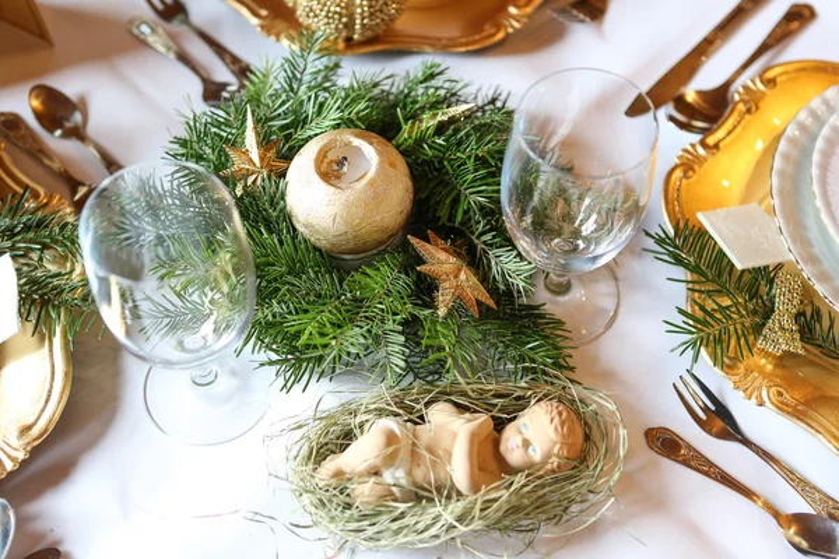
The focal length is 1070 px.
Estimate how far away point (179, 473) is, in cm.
75.5
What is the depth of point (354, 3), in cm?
86.8
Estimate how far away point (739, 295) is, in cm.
78.1
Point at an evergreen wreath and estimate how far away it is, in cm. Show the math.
Pixel: (392, 285)
Endpoints: (241, 92), (543, 378)
Span in the image = sqrt((543 - 241)**2 + (378 - 92)**2) = 416 px
Actual span ~ 30.5 cm
Distance from the camera = focal length * actual span / span in the image = 1070 * 30.5 / 416 = 78.4 cm
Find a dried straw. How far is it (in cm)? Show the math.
Pixel: (450, 507)
Endpoints: (288, 480), (621, 460)
Span in the image = sqrt((621 - 288)**2 + (480 - 460)**2) = 334 px
Actual span ~ 22.0 cm
Distance from the camera = focal length * actual span / span in the image = 1070 * 22.0 / 334 = 70.5 cm
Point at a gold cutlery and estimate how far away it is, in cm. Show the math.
Pixel: (176, 55)
Endpoints: (132, 18), (224, 97)
Span in the image = sqrt((224 - 132)**2 + (97 - 18)**2) = 121 px
Actual span ~ 10.6 cm
Distance from the camera = focal length * actual span / span in the image = 1070 * 10.6 / 121 = 93.7 cm
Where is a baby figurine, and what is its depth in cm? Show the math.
Pixel: (455, 452)
Endpoints: (318, 471), (581, 432)
Span in the image = sqrt((581 - 318)**2 + (471 - 432)**2) = 266 px
Actual span ~ 17.1 cm
Distance from the camera = focal length * actual span / span in the image = 1070 * 17.1 / 266 = 68.8 cm
